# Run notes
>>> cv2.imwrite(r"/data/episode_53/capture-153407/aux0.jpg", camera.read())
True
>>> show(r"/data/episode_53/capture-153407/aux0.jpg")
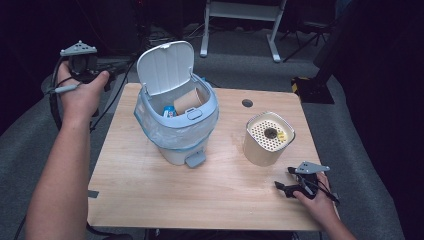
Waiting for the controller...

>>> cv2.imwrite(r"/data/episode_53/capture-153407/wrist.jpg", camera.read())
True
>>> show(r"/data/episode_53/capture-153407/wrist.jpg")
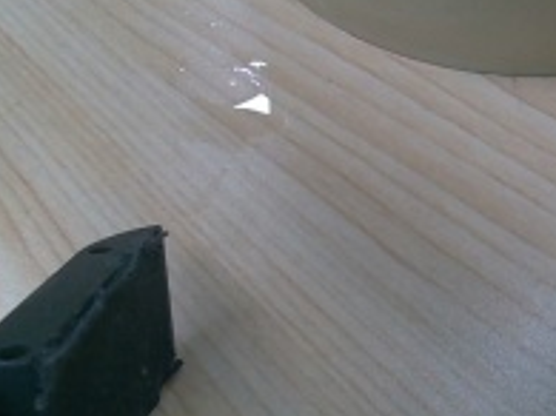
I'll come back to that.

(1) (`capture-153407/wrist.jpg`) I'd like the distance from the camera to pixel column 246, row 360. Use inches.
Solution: 4.1 inches
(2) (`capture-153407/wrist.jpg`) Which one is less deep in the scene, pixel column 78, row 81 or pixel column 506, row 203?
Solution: pixel column 506, row 203
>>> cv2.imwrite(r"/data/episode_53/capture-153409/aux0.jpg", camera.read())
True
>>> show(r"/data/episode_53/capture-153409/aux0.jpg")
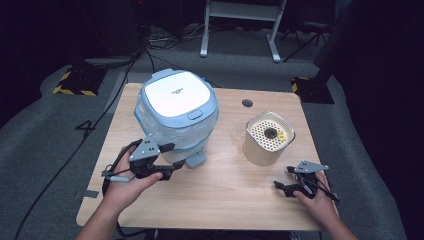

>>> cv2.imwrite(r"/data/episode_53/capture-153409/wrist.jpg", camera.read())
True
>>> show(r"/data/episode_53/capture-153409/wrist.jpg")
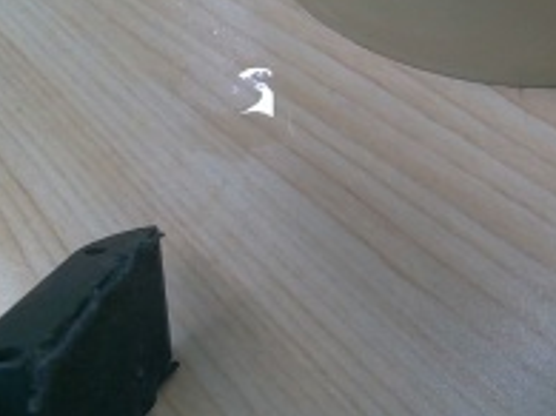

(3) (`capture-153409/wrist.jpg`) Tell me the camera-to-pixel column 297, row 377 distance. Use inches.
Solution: 3.9 inches
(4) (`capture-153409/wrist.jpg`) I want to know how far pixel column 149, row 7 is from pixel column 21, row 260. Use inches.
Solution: 2.5 inches
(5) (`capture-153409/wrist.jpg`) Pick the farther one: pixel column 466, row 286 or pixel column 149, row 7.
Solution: pixel column 149, row 7
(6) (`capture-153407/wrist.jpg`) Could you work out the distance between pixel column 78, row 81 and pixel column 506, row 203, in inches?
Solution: 3.6 inches
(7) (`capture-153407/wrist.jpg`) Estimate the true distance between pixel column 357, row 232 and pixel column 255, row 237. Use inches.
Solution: 0.7 inches
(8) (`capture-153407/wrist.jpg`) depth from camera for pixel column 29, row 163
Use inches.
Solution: 5.0 inches
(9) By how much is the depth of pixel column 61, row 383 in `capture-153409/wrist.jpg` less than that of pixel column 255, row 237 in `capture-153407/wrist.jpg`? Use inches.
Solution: 2.0 inches
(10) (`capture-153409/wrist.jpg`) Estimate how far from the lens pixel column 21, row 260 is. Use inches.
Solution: 4.6 inches
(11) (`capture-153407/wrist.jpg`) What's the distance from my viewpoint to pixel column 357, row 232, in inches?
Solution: 4.4 inches
